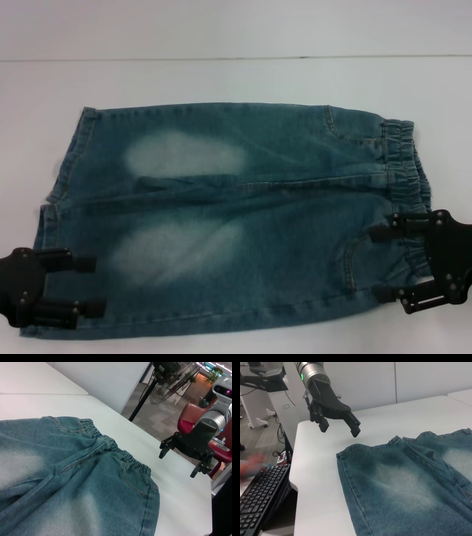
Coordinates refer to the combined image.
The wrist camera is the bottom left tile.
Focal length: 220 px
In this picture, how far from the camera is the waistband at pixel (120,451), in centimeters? approximately 55.1 centimeters
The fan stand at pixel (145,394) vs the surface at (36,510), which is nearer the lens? the surface at (36,510)
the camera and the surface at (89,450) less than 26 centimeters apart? no
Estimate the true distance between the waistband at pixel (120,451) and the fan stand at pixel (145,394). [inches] approximately 52.1 inches
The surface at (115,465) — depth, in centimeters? approximately 48.8 centimeters
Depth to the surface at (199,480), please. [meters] approximately 0.729 meters
